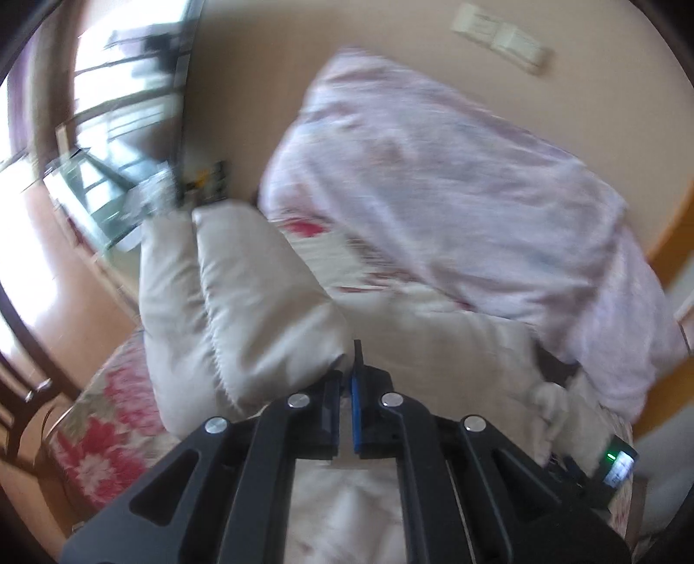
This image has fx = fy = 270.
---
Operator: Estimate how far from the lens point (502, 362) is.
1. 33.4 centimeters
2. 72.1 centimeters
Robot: 1.
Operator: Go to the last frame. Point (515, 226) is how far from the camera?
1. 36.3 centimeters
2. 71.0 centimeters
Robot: 1.
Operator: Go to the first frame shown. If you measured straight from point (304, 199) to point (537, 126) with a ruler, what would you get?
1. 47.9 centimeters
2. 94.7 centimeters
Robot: 1.
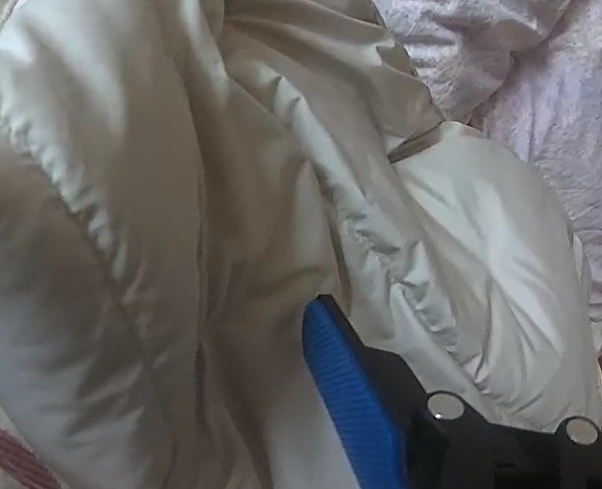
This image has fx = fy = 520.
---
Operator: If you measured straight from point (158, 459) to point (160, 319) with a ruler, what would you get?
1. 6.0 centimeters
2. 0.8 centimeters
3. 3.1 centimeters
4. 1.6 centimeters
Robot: 3.
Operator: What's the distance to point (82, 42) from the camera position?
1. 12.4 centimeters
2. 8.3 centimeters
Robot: 2.
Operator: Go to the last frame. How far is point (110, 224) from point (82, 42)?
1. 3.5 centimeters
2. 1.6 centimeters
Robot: 1.
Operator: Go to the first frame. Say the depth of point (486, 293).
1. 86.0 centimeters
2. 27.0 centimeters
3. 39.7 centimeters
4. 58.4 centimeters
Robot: 3.
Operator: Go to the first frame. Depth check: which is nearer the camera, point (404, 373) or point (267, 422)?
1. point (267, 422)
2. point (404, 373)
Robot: 1.
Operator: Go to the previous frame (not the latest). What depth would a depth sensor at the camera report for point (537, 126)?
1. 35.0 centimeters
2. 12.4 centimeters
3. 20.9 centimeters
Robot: 1.
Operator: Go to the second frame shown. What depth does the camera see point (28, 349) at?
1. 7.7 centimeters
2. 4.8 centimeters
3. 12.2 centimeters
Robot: 1.
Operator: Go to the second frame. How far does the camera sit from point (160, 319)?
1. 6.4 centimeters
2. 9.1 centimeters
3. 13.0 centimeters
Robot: 2.
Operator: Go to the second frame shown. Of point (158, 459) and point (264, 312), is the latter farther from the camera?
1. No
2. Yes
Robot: 2.
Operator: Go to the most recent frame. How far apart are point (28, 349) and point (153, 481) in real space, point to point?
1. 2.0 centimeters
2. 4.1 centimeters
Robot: 2.
